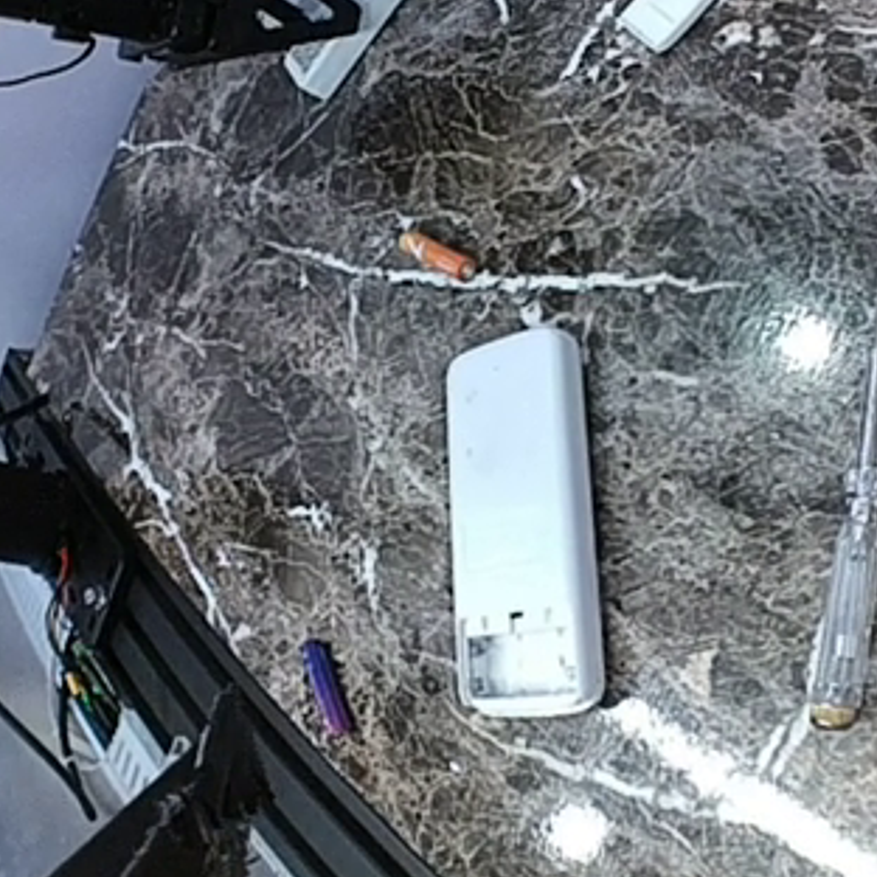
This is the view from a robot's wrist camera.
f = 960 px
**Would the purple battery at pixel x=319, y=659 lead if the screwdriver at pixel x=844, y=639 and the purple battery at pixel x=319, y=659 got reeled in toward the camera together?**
no

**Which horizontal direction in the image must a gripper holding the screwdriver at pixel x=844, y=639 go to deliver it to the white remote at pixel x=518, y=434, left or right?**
left

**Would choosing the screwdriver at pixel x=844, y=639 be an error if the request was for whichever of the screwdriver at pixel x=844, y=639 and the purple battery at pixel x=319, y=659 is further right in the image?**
no

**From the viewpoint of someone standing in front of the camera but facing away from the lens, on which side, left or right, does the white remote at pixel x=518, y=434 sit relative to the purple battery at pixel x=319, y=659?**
right

